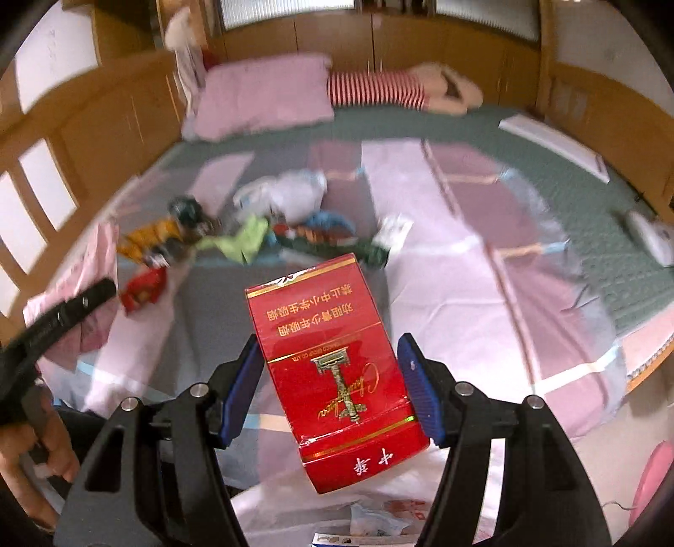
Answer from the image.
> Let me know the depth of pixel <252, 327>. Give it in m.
0.27 m
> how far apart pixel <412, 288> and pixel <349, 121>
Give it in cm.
66 cm
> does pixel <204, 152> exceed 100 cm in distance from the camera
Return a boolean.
False
